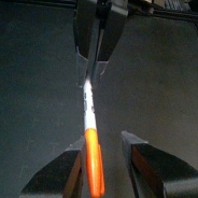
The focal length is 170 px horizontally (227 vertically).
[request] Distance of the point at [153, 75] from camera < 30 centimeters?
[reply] no
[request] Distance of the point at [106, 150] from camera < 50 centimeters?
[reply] yes
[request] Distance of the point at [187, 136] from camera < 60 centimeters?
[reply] yes
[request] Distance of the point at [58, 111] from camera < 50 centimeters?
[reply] yes
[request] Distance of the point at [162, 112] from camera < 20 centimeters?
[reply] no
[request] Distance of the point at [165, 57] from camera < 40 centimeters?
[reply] no
